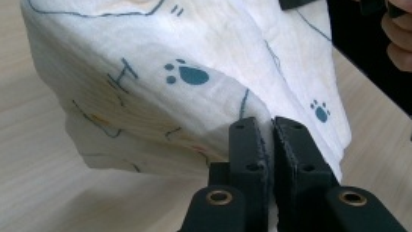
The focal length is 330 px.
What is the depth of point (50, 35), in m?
0.106
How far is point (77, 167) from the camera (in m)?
0.246
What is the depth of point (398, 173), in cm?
38.8
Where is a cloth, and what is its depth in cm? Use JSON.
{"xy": [163, 55], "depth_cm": 10.4}
